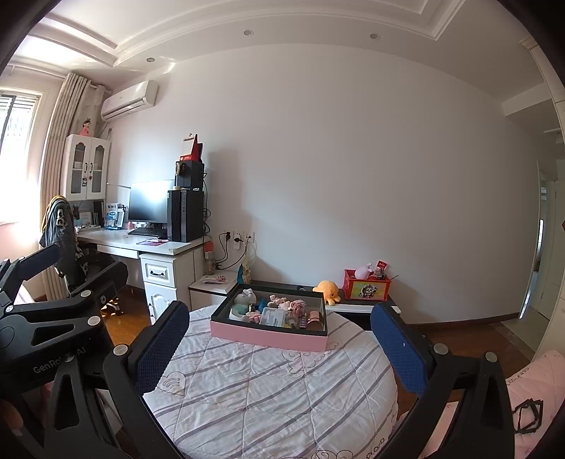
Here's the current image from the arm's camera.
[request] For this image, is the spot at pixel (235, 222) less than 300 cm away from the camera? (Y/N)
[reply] Y
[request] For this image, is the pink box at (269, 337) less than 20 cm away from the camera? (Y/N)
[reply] N
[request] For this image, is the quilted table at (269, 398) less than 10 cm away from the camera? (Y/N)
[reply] N
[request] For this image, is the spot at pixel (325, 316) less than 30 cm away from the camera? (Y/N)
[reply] N
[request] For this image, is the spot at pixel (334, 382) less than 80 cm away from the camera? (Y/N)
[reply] Y
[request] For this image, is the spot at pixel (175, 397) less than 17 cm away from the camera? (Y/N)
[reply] N
